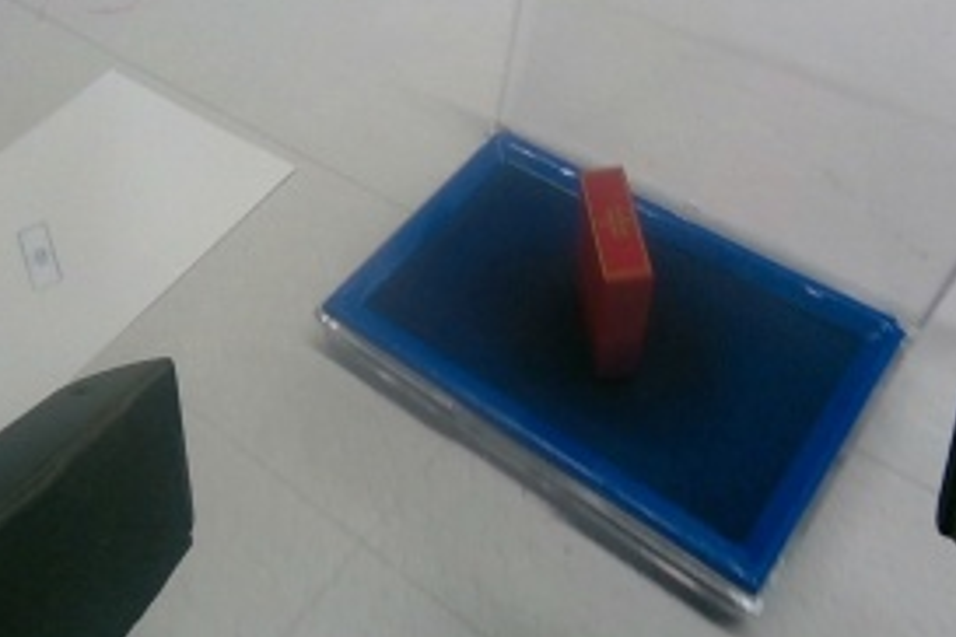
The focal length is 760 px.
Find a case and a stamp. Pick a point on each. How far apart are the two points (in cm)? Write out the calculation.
Case: pixel (730, 446), depth ≈ 18.2 cm
Stamp: pixel (614, 267), depth ≈ 16.1 cm
Gap in the image plane ≈ 5.1 cm
Depth gap = 18.2 − 16.1 = 2.1 cm
Total distance = √(gap in the image plane² + depth gap²) = √(5.1² + 2.1²) = 5.5 cm
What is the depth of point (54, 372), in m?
0.229
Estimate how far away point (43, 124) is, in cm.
29.0
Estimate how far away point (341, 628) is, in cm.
18.2
